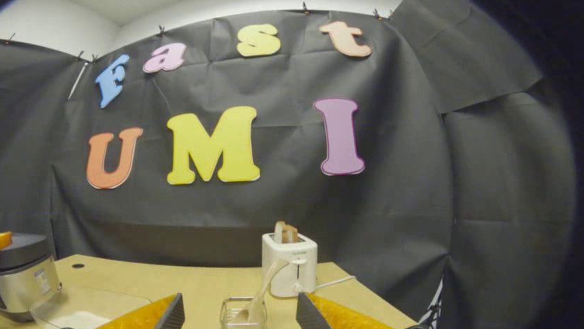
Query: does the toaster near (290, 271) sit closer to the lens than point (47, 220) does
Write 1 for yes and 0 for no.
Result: 1
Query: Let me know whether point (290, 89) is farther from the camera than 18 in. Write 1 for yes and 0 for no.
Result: 1
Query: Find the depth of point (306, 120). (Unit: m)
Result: 0.832
